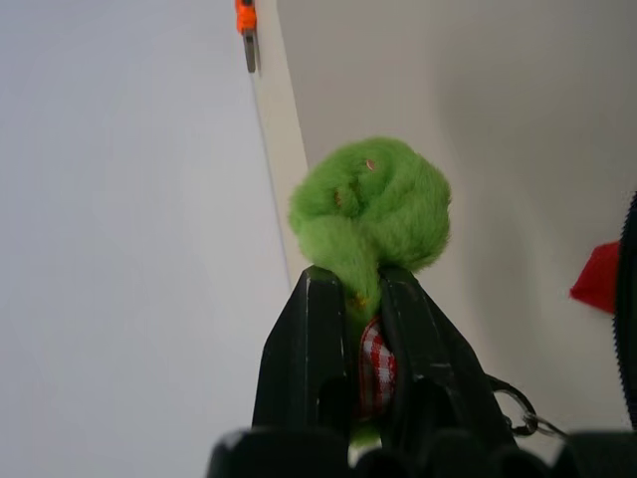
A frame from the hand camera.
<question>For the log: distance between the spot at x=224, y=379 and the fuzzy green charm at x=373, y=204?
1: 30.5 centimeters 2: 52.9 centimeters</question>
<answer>2: 52.9 centimeters</answer>
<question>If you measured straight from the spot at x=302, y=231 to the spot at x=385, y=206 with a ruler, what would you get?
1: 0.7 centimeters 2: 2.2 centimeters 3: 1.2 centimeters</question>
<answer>2: 2.2 centimeters</answer>
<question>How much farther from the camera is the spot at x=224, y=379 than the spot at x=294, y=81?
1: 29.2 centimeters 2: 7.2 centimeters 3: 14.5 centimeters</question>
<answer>3: 14.5 centimeters</answer>
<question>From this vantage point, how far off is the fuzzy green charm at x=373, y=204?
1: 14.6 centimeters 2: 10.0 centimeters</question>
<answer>2: 10.0 centimeters</answer>
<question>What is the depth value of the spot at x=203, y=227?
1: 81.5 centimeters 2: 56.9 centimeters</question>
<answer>2: 56.9 centimeters</answer>
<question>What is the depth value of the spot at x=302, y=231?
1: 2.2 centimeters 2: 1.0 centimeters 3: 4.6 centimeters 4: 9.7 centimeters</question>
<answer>4: 9.7 centimeters</answer>
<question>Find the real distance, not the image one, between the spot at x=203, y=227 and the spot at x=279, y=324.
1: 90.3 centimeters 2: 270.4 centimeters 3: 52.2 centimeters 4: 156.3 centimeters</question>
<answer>3: 52.2 centimeters</answer>
